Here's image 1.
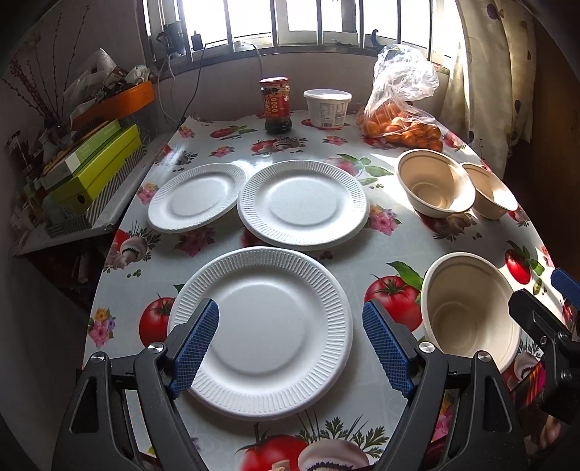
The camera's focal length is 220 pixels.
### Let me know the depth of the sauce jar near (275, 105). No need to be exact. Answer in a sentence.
The sauce jar near (275, 105) sits about 43 centimeters away.

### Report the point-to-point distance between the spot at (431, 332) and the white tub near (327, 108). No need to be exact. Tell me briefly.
Approximately 49 centimeters.

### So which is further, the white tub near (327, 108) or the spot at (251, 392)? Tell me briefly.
Probably the white tub near (327, 108).

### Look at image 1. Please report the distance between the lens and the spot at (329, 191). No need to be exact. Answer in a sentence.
The depth is 31 centimeters.

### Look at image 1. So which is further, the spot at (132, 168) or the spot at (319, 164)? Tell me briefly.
the spot at (132, 168)

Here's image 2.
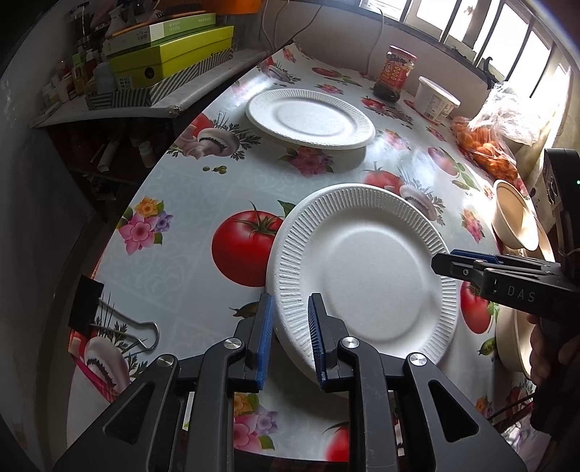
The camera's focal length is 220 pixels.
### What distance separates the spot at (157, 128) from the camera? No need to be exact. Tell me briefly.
About 53 centimeters from the camera.

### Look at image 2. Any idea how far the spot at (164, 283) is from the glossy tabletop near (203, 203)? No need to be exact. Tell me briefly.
Straight line: 8 centimeters.

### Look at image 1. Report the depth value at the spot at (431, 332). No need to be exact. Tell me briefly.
Approximately 13 centimeters.

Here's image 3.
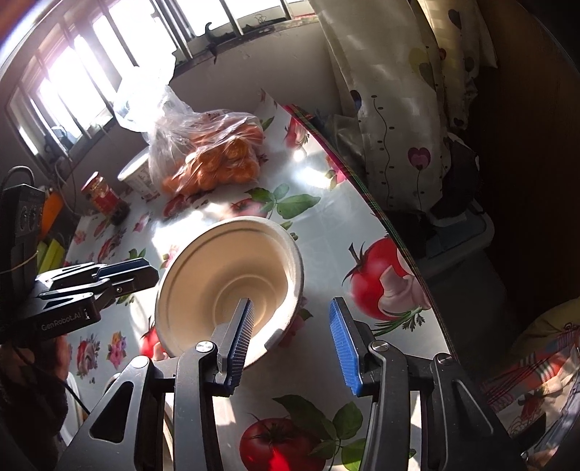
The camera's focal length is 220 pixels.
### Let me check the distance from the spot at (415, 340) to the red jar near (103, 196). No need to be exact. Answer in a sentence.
It's about 59 centimeters.

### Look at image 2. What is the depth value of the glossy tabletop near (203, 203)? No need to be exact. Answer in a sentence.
Its depth is about 19 centimeters.

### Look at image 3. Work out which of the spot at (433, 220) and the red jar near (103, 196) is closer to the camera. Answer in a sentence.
The red jar near (103, 196) is closest.

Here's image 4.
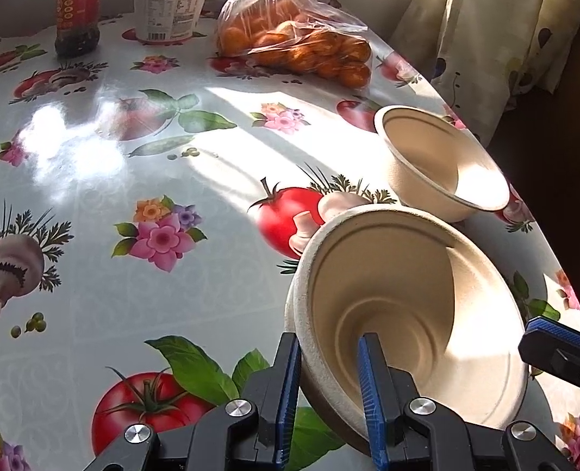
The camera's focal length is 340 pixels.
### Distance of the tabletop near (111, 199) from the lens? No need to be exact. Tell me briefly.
21 centimeters or so.

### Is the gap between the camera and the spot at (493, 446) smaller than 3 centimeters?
No.

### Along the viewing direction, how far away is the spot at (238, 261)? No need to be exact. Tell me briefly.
About 20 centimeters.

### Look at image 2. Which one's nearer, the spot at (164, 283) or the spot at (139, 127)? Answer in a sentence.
The spot at (164, 283) is nearer the lens.

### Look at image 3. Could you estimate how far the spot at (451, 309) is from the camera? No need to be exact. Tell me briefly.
Approximately 54 centimeters.

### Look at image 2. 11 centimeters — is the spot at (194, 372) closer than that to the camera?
Yes.

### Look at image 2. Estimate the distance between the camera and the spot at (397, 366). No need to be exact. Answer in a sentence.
I'd say 7 centimeters.

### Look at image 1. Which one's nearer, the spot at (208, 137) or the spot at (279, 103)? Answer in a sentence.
Pretty sure it's the spot at (279, 103).

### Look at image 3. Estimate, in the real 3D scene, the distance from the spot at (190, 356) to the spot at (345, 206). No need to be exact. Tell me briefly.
~19 centimeters

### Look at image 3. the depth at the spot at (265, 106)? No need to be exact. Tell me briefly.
Around 42 centimeters.

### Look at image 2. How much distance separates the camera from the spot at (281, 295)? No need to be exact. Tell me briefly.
Maybe 14 centimeters.

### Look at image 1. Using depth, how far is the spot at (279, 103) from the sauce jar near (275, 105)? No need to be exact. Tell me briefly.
Looks like 1 centimeter.

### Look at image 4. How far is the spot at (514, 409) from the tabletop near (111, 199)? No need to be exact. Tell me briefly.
Roughly 26 centimeters in a straight line.

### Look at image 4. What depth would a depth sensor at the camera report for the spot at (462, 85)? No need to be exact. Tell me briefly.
About 49 centimeters from the camera.

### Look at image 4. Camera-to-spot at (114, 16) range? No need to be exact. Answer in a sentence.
The spot at (114, 16) sits about 43 centimeters away.

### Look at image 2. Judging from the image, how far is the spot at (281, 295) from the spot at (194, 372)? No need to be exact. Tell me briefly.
Straight line: 8 centimeters.

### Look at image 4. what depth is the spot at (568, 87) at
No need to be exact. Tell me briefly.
62 centimeters, roughly.

